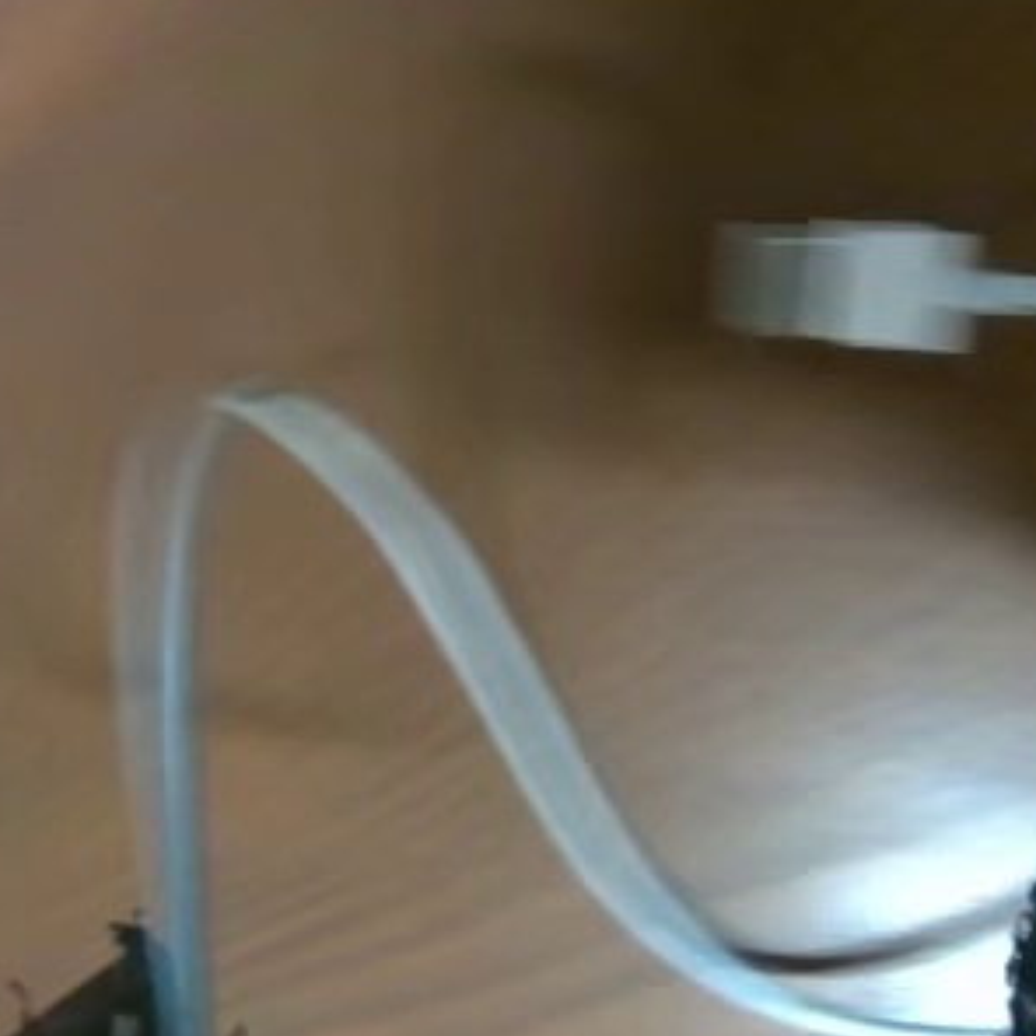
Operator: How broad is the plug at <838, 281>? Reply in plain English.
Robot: From the image, the width of the plug at <838, 281> is estimated at 14 mm.
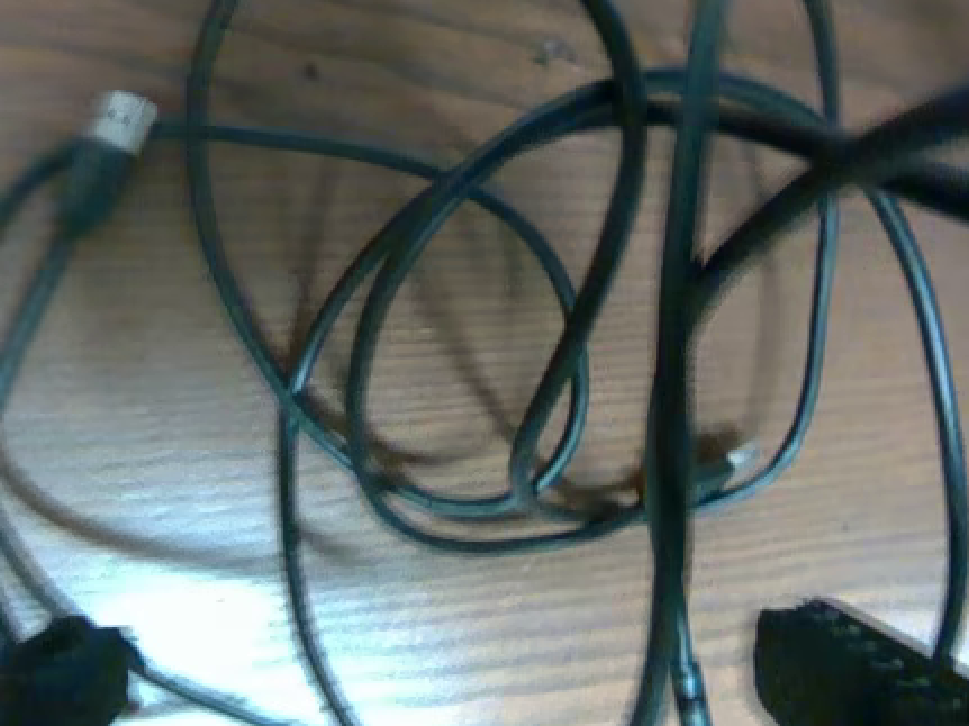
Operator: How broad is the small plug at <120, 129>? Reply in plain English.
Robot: From the image, the width of the small plug at <120, 129> is estimated at 13 mm.
